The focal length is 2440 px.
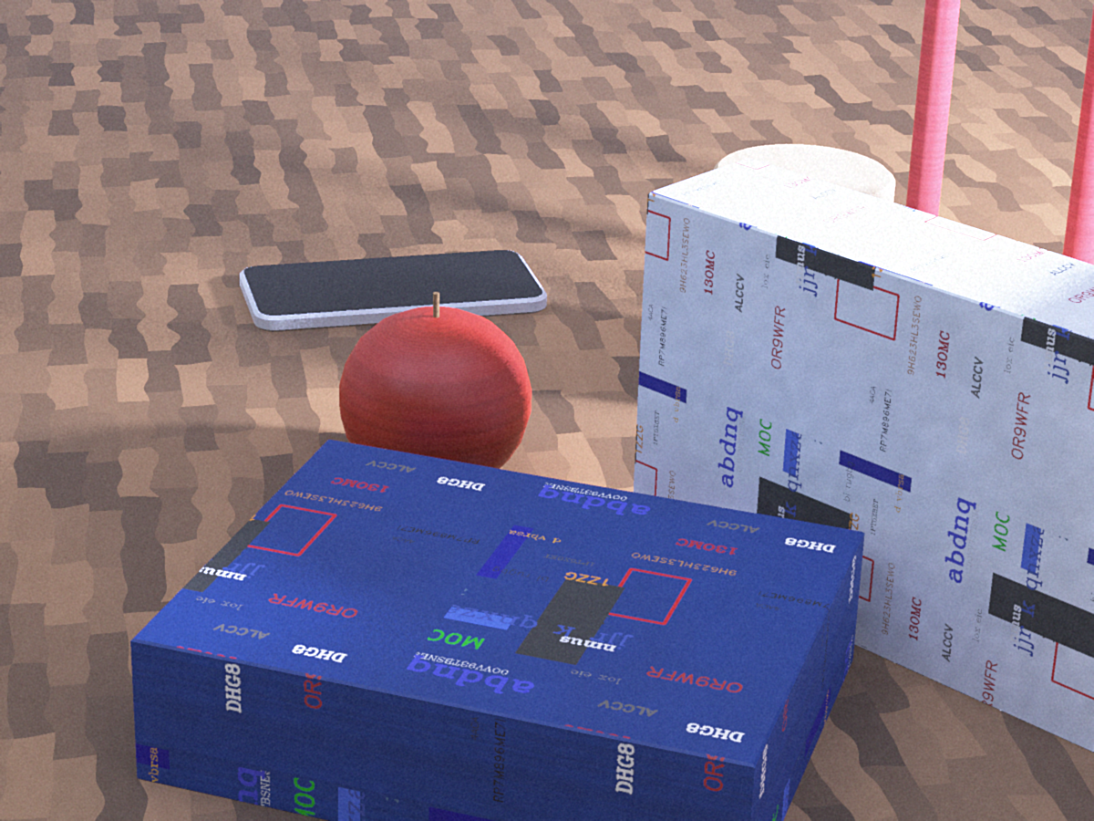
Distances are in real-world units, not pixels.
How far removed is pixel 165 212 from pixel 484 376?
0.38m

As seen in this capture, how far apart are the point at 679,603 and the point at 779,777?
73 millimetres

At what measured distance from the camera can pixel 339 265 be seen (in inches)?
47.59

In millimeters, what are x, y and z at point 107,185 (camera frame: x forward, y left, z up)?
(1329, 239, 122)

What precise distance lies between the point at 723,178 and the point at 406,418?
15.8cm

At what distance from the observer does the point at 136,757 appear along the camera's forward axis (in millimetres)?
802

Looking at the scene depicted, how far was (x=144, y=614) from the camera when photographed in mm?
906

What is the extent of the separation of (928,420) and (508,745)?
0.20 meters

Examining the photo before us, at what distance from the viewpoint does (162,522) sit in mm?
973

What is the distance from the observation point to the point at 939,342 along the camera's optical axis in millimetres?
832

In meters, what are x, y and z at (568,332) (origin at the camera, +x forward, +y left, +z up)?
(1.161, -0.010, 0.037)

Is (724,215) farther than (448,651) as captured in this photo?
Yes

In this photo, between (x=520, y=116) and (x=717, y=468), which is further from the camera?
(x=520, y=116)

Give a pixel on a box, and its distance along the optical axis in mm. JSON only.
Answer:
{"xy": [497, 650], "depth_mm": 784}

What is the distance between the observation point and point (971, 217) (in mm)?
1322

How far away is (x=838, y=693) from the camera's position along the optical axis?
2.845ft

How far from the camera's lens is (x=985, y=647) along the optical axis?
0.86 meters

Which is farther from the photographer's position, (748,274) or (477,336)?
(477,336)
